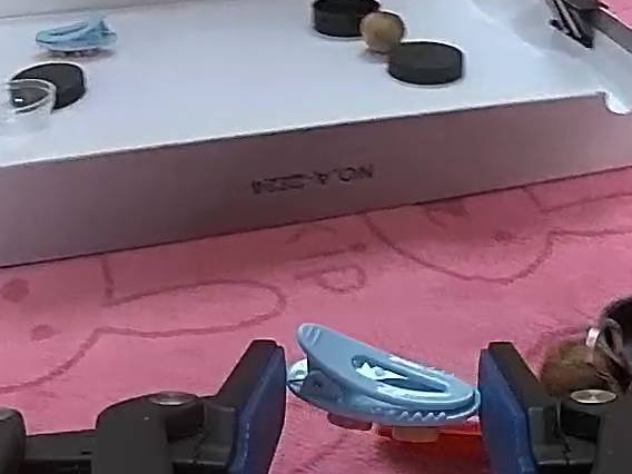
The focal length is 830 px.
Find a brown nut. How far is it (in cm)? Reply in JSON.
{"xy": [573, 364], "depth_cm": 18.9}
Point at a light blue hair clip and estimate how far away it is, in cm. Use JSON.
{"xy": [387, 386], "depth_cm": 15.5}
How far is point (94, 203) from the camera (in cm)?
23.0
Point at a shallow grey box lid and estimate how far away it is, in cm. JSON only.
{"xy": [270, 189], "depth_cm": 24.9}
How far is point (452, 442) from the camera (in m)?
0.179
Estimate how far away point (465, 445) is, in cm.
18.0
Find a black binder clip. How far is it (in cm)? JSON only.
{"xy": [568, 8], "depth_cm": 36.0}
